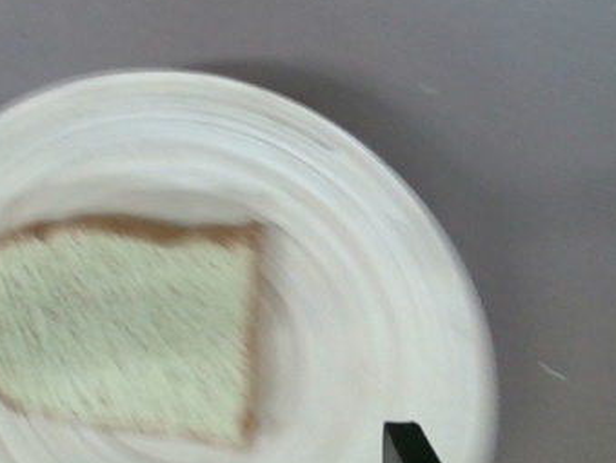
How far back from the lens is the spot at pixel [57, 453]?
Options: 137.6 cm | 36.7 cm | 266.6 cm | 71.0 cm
36.7 cm
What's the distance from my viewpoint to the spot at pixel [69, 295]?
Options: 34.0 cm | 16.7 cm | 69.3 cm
34.0 cm
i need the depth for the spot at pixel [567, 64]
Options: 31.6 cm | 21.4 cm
31.6 cm
